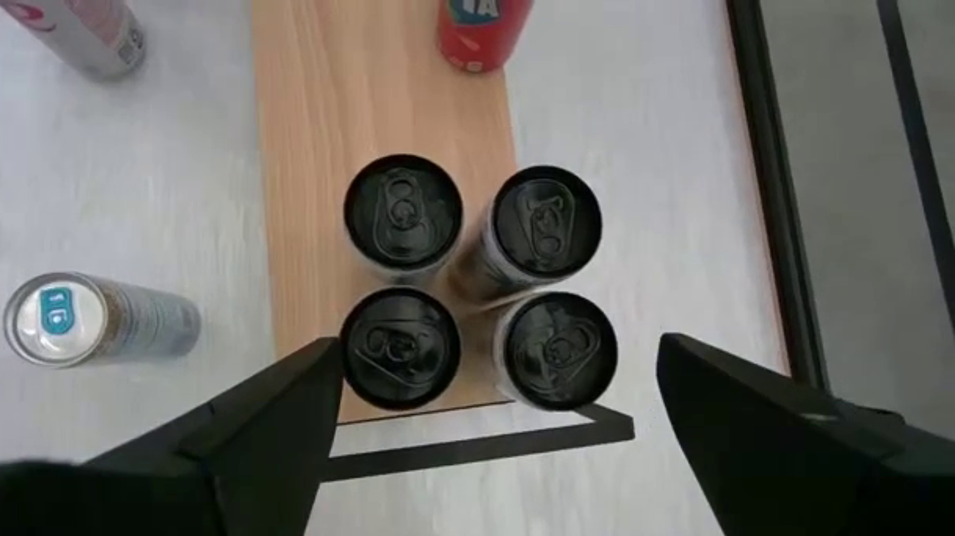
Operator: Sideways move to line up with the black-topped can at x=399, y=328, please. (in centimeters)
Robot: left 3.5
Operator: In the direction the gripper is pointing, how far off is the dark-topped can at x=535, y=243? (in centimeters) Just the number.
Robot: 13.4
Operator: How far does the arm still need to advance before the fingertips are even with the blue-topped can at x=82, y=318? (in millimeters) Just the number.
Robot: 150
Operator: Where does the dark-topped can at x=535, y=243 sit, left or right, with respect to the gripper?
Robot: right
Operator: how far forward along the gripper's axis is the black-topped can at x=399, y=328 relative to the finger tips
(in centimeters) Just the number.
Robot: 10.9
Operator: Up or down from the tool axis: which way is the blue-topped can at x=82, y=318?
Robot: down
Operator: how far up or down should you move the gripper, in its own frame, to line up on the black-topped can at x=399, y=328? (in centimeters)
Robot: down 4.3
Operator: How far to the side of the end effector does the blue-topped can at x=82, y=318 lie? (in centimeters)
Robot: left 21.0
